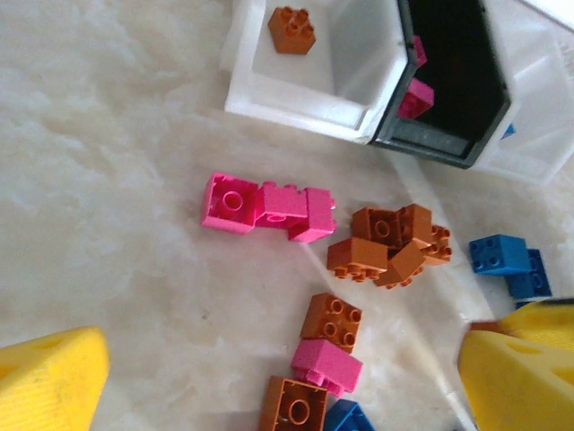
If the camera moved only as far as the pink brick located at (319,364) is away, would it still fall short of the blue brick located at (499,255)? Yes
In a camera frame with z pointing forward, is the z-offset from the pink brick located at (319,364) to the blue brick located at (499,255) negative or positive? Positive
If this photo were printed on clear film and viewed from the front, would the orange-brown brick located at (334,319) be on the left or right of the blue brick located at (499,255)? Left
A horizontal line sweeps down the photo from the top edge. Which of the pink brick located at (319,364) or the blue brick located at (499,255) does it touch first? The blue brick
In a swap of the blue brick located at (499,255) and the pink brick located at (319,364), is the pink brick located at (319,364)'s trip across the image toward the left or right? Right
